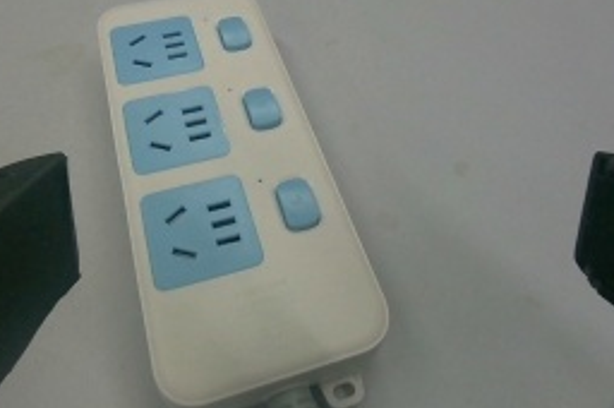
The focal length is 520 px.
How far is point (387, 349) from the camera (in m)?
0.176
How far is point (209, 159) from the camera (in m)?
0.181
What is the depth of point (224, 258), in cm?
16.1
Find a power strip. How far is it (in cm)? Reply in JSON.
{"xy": [265, 303], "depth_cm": 15.3}
